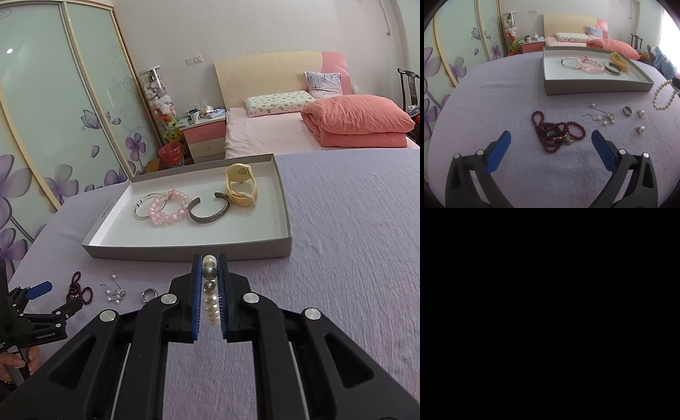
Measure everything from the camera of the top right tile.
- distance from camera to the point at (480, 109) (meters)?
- 0.166m
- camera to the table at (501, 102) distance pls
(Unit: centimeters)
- 17.5cm
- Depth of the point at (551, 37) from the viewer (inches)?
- 66.0in
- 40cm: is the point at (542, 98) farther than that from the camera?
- no
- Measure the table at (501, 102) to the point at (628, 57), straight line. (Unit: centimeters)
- 147.1cm
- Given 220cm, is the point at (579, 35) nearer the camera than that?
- yes
